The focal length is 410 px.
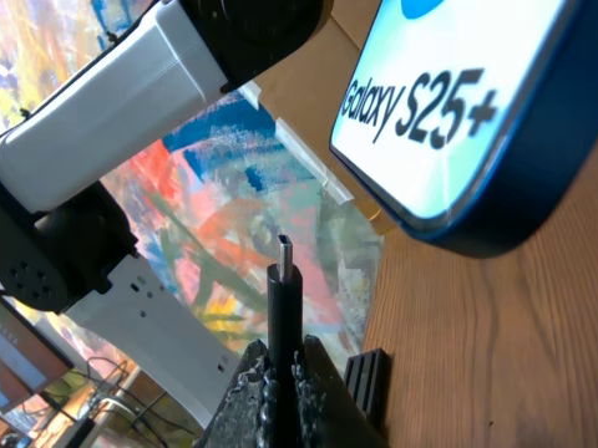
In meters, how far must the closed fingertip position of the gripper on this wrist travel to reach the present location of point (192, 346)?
0.281

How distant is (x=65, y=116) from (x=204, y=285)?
103.9 cm

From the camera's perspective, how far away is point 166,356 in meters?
0.333

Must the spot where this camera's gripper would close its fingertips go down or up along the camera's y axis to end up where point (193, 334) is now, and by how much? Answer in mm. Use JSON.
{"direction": "down", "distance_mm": 64}

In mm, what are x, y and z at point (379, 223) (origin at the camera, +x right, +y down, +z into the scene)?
(175, -2, 906)

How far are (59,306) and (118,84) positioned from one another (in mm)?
171

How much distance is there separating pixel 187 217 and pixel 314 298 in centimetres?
41.1

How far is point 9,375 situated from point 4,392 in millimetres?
238

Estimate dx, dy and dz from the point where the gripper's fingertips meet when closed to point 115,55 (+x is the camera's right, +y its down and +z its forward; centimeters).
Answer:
(-9.4, -12.7, 11.9)

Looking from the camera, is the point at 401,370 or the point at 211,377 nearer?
the point at 211,377

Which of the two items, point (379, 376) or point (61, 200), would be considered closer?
point (61, 200)

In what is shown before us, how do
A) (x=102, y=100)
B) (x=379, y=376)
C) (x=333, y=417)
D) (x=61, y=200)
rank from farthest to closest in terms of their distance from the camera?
(x=379, y=376) → (x=61, y=200) → (x=102, y=100) → (x=333, y=417)

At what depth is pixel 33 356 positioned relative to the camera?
5.277 feet

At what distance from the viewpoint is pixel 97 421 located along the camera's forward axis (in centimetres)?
134.0

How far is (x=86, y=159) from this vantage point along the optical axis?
0.825ft

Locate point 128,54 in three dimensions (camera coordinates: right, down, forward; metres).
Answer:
(-0.092, -0.092, 0.211)

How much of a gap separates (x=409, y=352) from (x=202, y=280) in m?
0.797

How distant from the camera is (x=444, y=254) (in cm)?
68.0

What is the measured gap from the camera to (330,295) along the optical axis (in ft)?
3.553

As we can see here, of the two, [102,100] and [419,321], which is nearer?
[102,100]

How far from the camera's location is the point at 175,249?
3.873 feet

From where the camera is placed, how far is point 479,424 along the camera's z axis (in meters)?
0.415

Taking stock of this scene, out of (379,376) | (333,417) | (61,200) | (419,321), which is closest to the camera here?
(333,417)

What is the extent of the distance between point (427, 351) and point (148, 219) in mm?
870

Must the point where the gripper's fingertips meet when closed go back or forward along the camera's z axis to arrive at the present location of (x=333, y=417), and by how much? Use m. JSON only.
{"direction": "back", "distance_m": 0.032}

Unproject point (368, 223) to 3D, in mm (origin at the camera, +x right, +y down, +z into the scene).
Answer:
(154, -2, 926)

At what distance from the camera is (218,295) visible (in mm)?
1239
